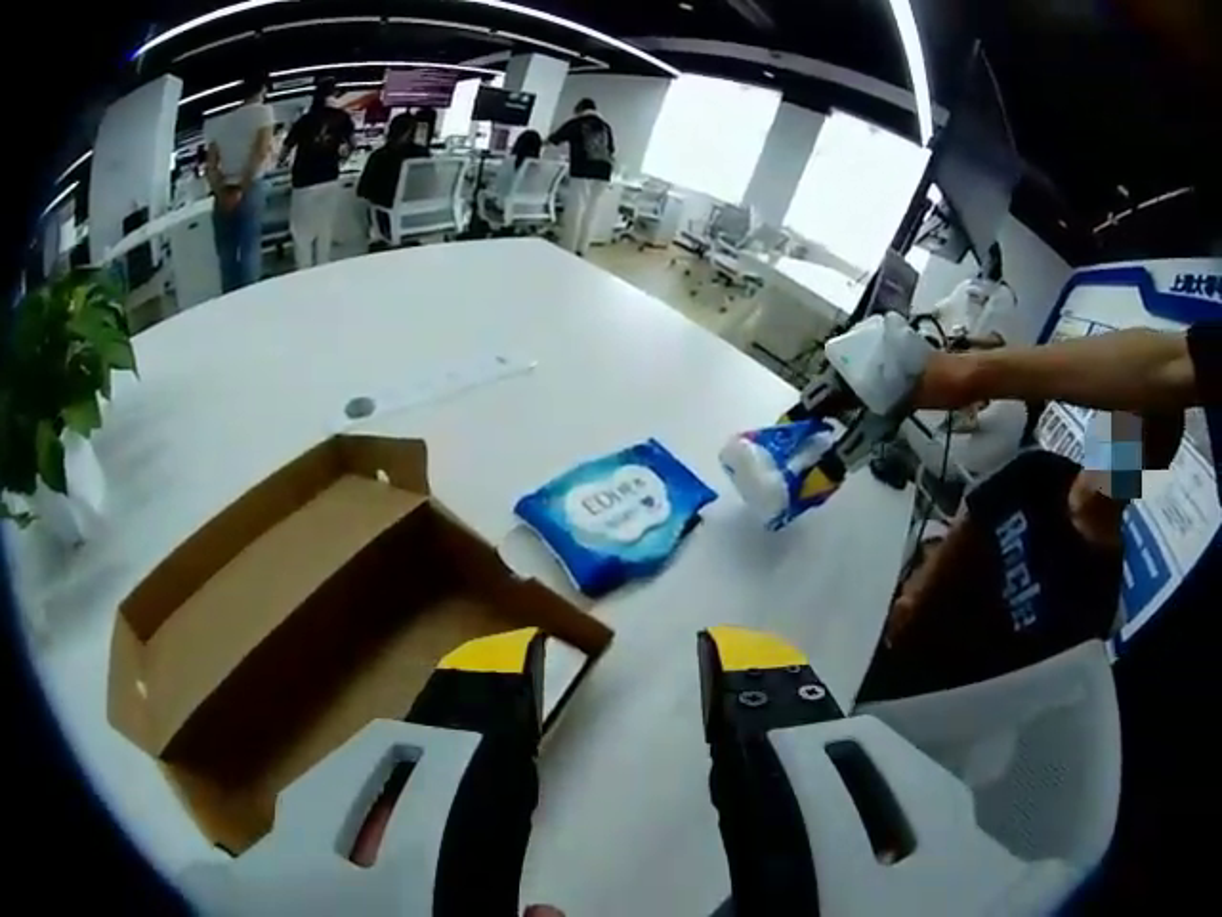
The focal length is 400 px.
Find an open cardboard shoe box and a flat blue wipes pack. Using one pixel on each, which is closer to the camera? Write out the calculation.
Open cardboard shoe box: at (306, 612), depth ~ 17.2 cm
Flat blue wipes pack: at (611, 511), depth ~ 36.3 cm
Comparison: 17.2 < 36.3
Closer: open cardboard shoe box
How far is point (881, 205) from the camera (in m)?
3.211
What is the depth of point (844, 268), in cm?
379.1
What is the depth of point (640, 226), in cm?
413.0
